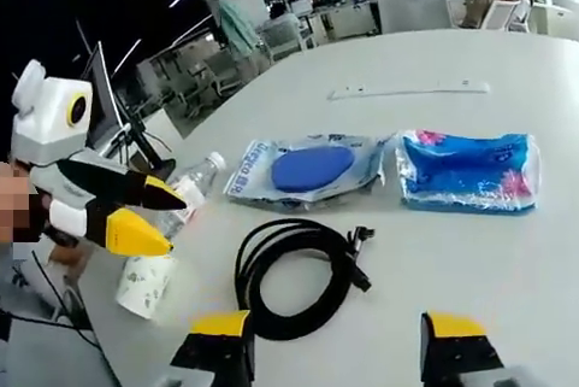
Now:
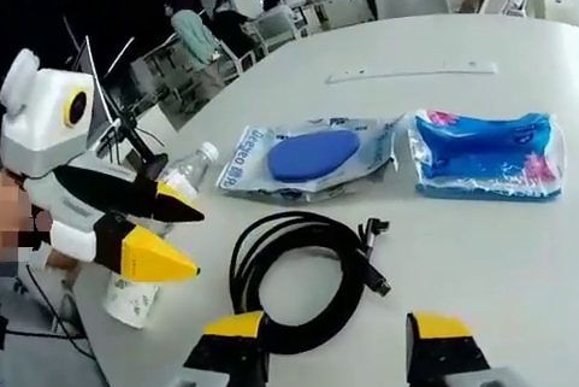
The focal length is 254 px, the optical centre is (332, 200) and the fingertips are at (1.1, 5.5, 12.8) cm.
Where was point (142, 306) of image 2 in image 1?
[152, 299]
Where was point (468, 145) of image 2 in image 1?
[451, 163]
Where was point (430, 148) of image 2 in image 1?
[415, 166]
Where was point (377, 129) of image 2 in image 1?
[370, 146]
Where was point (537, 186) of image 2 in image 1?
[512, 200]
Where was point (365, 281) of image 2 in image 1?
[351, 279]
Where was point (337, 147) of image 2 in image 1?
[334, 162]
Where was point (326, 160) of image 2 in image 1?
[323, 174]
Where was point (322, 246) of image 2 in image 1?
[316, 249]
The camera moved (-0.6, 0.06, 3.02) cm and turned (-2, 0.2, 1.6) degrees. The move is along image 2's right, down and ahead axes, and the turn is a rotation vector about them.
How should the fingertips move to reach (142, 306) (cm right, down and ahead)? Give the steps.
Match in image 1: (152, 299)
Lens distortion: too large to triangulate
Depth: about 18.2 cm
Right of the camera: about -18.9 cm
Down from the camera: about 10.5 cm
From the fingertips = (right, down, depth) - fingertips = (-18.9, 10.5, 18.2) - (1.1, 5.5, 12.8) = (-20.0, 5.0, 5.4) cm
Between the fingers? no
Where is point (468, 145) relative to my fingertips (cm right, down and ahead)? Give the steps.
Match in image 1: (451, 163)
Lens distortion: too large to triangulate
Depth: about 19.0 cm
Right of the camera: about 11.5 cm
Down from the camera: about -4.7 cm
From the fingertips = (right, down, depth) - fingertips = (11.5, -4.7, 19.0) - (1.1, 5.5, 12.8) = (10.4, -10.2, 6.2) cm
Between the fingers? no
